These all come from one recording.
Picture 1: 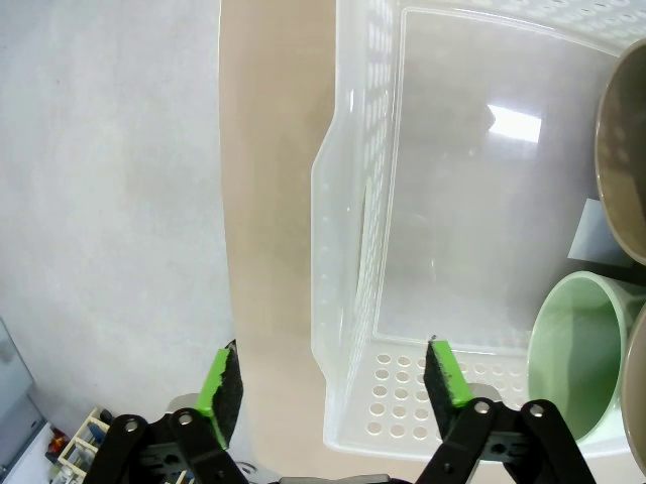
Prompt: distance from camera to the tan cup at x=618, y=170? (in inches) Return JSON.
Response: {"result_in": 5.0}

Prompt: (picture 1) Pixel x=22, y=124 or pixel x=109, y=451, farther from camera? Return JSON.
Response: {"result": "pixel x=22, y=124"}

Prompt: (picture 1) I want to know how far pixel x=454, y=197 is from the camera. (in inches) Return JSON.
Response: {"result_in": 6.6}

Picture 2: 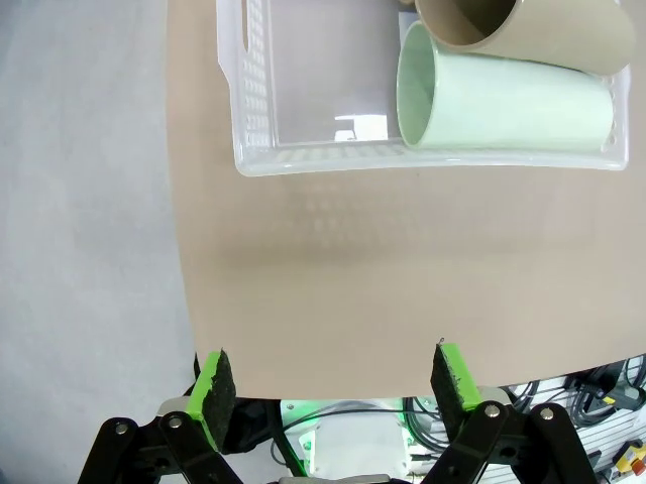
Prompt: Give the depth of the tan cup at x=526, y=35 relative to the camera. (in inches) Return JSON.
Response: {"result_in": 5.1}

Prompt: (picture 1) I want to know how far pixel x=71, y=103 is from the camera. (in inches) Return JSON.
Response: {"result_in": 44.6}

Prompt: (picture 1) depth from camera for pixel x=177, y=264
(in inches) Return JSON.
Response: {"result_in": 54.7}

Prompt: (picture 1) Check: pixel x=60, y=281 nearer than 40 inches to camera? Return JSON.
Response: {"result": false}

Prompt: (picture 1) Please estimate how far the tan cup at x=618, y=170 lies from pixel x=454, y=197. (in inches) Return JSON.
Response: {"result_in": 3.3}

